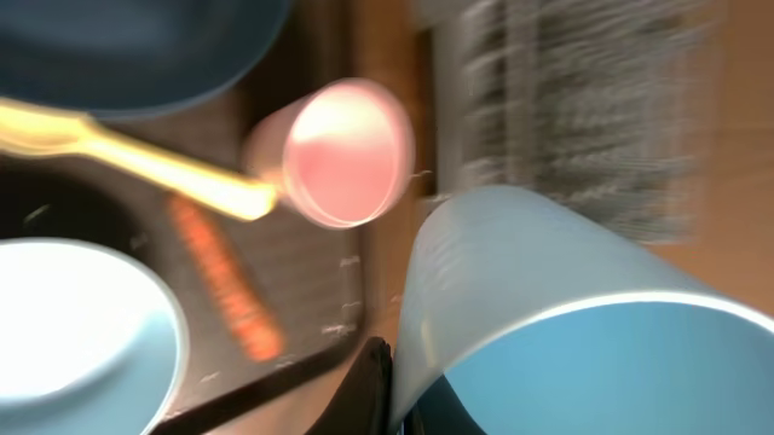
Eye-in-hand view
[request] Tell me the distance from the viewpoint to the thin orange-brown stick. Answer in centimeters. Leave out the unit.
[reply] 25.1
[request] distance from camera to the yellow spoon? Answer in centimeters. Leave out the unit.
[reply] 18.5
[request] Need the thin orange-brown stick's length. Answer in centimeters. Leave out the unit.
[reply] 12.3
